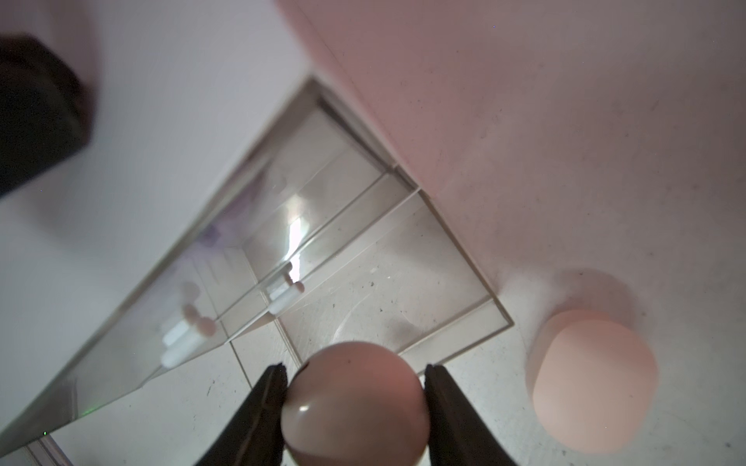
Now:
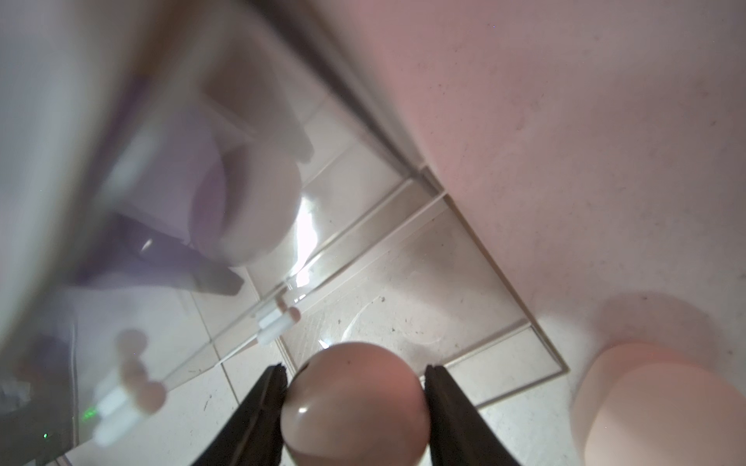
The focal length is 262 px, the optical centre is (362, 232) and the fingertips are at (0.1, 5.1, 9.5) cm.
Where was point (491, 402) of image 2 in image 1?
[456, 355]
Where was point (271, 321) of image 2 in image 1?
[280, 293]
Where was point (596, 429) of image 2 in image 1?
[541, 379]
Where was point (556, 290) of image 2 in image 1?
[513, 270]
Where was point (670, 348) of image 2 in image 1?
[599, 312]
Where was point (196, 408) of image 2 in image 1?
[199, 394]
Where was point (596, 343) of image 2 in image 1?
[545, 311]
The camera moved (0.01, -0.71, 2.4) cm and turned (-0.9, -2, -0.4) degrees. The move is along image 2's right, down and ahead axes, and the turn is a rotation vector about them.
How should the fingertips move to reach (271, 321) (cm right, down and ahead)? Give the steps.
Same point in image 1: (280, 293)
Lens distortion: small
Corrected for the turn = (280, 293) rotated by (0.9, 2, 0.4) degrees = (290, 288)
Disparity in y = 288 − 321 = -33 px
Pixels from centre = 288 − 232 = 56 px
Depth = (focal length × move down − pixels from centre × move ahead) / disparity = (262 × (-0.71) − 56 × 2.4) / (-33) = (-186.02 − 134.4) / (-33) = -320.42 / (-33) = 9.7 cm
Right of the camera ≈ -3.4 cm
Down from the camera ≈ 3.1 cm
From the fingertips = (right, down, depth) − fingertips = (-3.4, 3.1, 9.7) − (0.1, 5.1, 9.5) = (-3.5, -2.0, 0.2) cm
Between the fingers? maybe
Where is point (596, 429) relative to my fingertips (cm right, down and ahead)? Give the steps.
Same point in image 1: (541, 379)
Lens distortion: small
Corrected for the turn = (541, 379) rotated by (0.9, 2, 0.4) degrees = (552, 378)
Disparity in y = 378 − 429 = -51 px
Pixels from centre = 378 − 232 = 146 px
Depth = (focal length × move down − pixels from centre × move ahead) / disparity = (262 × (-0.71) − 146 × 2.4) / (-51) = (-186.02 − 350.4) / (-51) = -536.42 / (-51) = 10.5 cm
Right of the camera ≈ 9.4 cm
Down from the camera ≈ 7.4 cm
From the fingertips = (right, down, depth) − fingertips = (9.4, 7.4, 10.5) − (0.1, 5.1, 9.5) = (9.3, 2.3, 1.0) cm
Between the fingers? no
